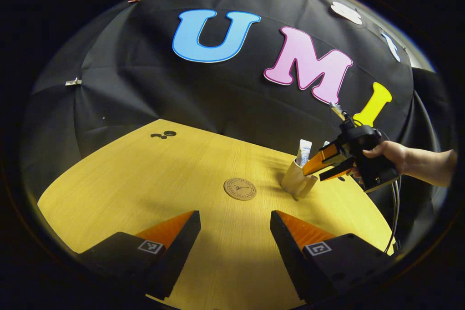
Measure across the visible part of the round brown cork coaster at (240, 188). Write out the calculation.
Physical size ≈ 8.4 cm
Opposite edges: (223, 186), (256, 192)
Apparent size = √((256 − 223)² + (192 − 186)²) = 34 px
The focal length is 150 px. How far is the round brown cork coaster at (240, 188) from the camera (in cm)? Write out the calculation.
Distance = focal length × physical size ÷ apparent size = 150 × 8.4 ÷ 34 = 37.1 cm
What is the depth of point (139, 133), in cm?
43.6
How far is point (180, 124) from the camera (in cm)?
61.4
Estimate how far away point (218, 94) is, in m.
0.520
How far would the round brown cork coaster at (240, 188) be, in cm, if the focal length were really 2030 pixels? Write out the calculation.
Distance = focal length × physical size ÷ apparent size = 2030 × 8.4 ÷ 34 = 501.5 cm
